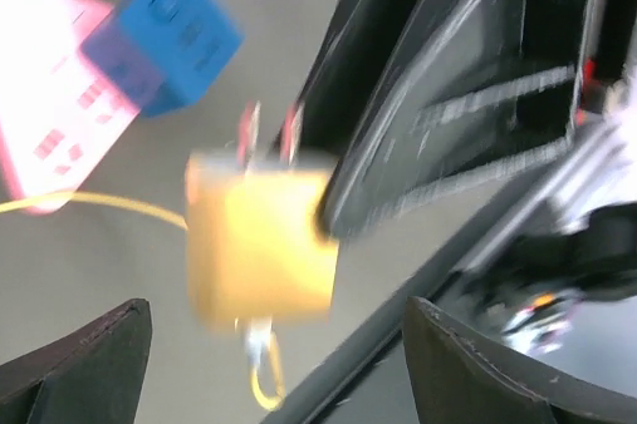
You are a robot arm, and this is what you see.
If a level laser beam moves upward across the image from its bottom, which of the blue cube socket or the pink triangular socket block located at (54, 117) does it cross first? The pink triangular socket block
Loading items starting from the right side of the image, is the pink triangular socket block located at (54, 117) loaded after or before the blue cube socket? After
Horizontally speaking, is the pink triangular socket block located at (54, 117) between the blue cube socket and the left edge of the image? Yes
Counting pixel rows from the top of the image, which of the blue cube socket or the pink triangular socket block located at (54, 117) has the higher row index? The pink triangular socket block
